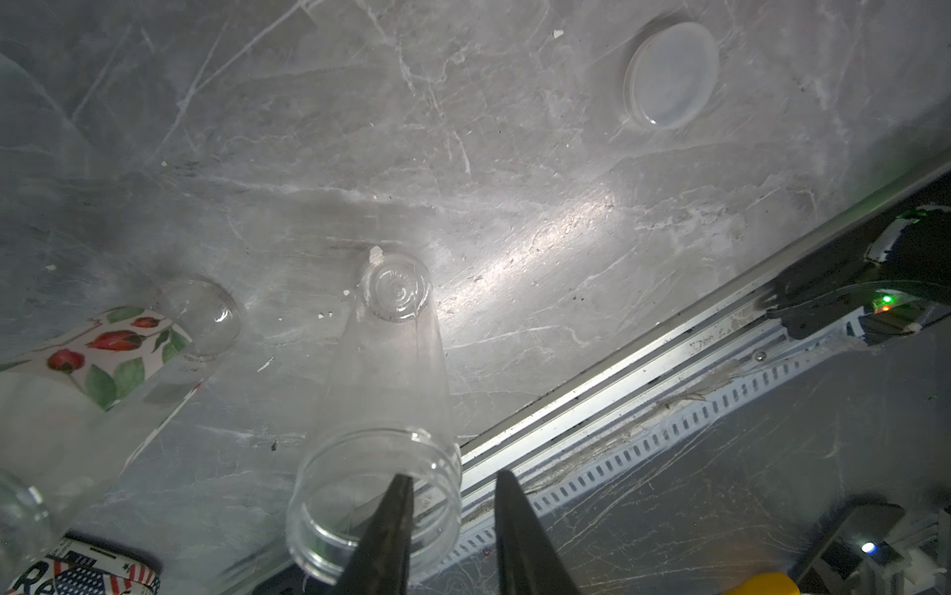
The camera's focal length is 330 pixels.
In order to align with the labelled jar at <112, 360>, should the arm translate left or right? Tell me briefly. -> That's left.
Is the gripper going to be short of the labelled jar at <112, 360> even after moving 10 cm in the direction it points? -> no
